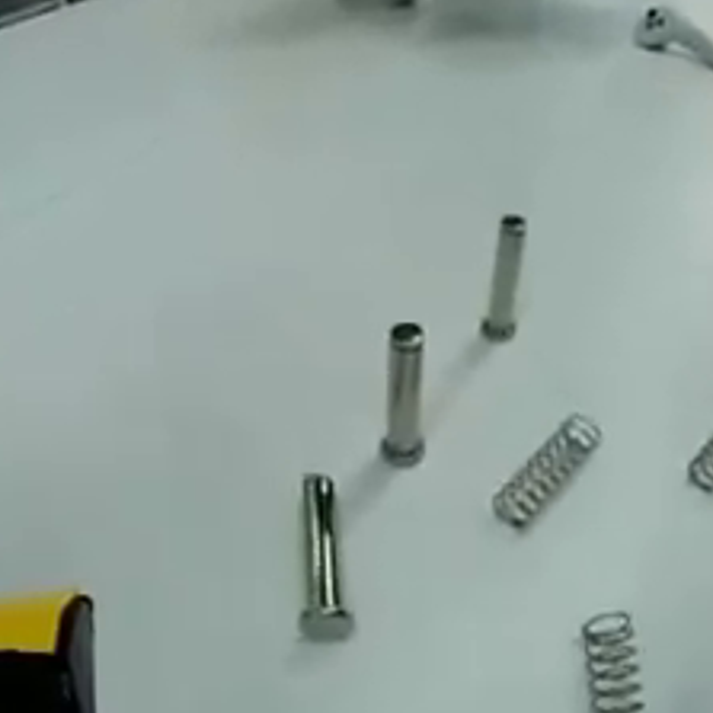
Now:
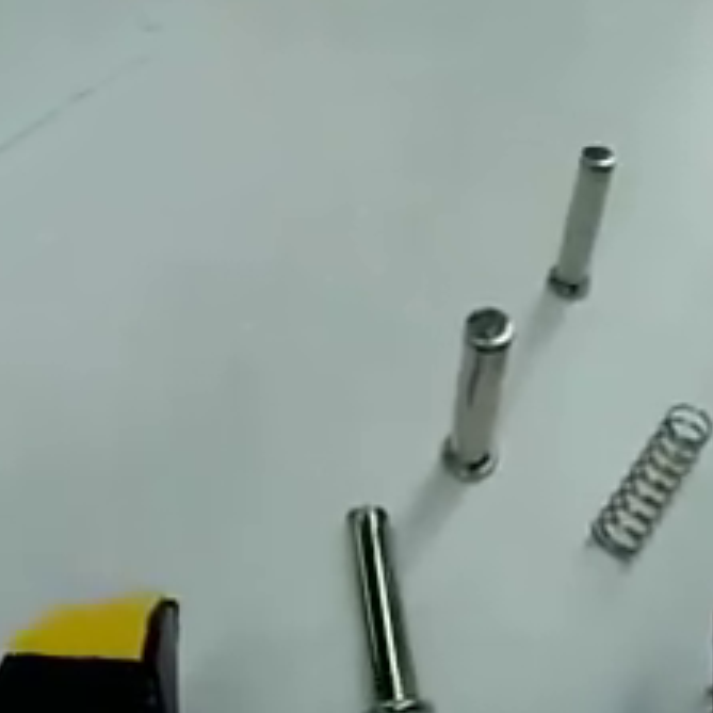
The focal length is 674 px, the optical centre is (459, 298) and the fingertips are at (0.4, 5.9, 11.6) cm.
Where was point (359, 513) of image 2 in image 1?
[313, 479]
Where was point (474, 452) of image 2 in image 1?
[405, 443]
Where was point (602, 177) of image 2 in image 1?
[518, 240]
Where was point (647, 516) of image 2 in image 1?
[539, 497]
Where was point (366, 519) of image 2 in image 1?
[317, 484]
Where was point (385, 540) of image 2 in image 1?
[331, 500]
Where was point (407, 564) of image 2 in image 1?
[346, 521]
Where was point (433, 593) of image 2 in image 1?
[364, 547]
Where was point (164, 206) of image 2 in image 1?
[174, 262]
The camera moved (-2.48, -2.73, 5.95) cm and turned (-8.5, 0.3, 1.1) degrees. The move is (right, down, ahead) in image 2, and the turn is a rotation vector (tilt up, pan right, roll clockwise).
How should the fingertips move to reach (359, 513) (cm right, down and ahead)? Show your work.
Same point in image 1: (313, 479)
Lens distortion: small
Corrected for the turn = (313, 479) rotated by (8.5, -0.3, -1.1) degrees = (316, 378)
Disparity in y = 378 − 513 = -135 px
Pixels from centre = 378 − 298 = 80 px
Depth = (focal length × move down − pixels from centre × move ahead) / disparity = (674 × (-2.73) − 80 × 5.95) / (-135) = (-1840.02 − 476) / (-135) = -2316.02 / (-135) = 17.2 cm
Right of the camera ≈ -2.7 cm
Down from the camera ≈ 5.7 cm
Offset = (right, down, depth) − fingertips = (-2.7, 5.7, 17.2) − (0.4, 5.9, 11.6) = (-3.1, -0.2, 5.6) cm
Would closing now pinch that exact spot? no
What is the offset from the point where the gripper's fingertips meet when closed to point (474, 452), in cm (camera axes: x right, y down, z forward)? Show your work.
Same point in image 1: (405, 443)
Lens distortion: small
Corrected for the turn = (405, 443) rotated by (8.5, -0.3, -1.1) degrees = (404, 342)
Disparity in y = 342 − 452 = -110 px
Pixels from centre = 342 − 298 = 44 px
Depth = (focal length × move down − pixels from centre × move ahead) / disparity = (674 × (-2.73) − 44 × 5.95) / (-110) = (-1840.02 − 261.8) / (-110) = -2101.82 / (-110) = 19.1 cm
Right of the camera = (x − centre x) × depth / focal length = (474 − 459) × 19.1 / 674 = 0.4 cm
Down from the camera = (y − centre y) × depth / focal length = (452 − 298) × 19.1 / 674 = 4.4 cm
Offset = (right, down, depth) − fingertips = (0.4, 4.4, 19.1) − (0.4, 5.9, 11.6) = (0.0, -1.5, 7.5) cm
Would closing now pinch that exact spot? no
